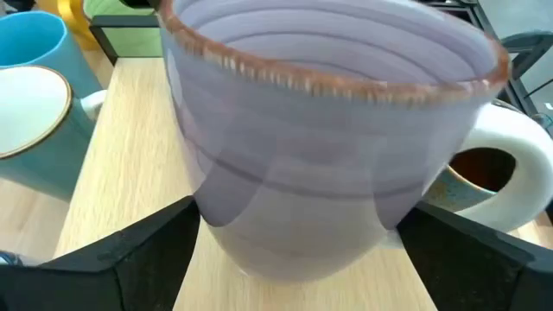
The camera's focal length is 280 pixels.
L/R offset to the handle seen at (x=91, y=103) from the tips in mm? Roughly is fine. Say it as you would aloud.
One hundred seventy-four millimetres to the left

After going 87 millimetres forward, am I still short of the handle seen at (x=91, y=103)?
Yes

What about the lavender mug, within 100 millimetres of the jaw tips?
Yes

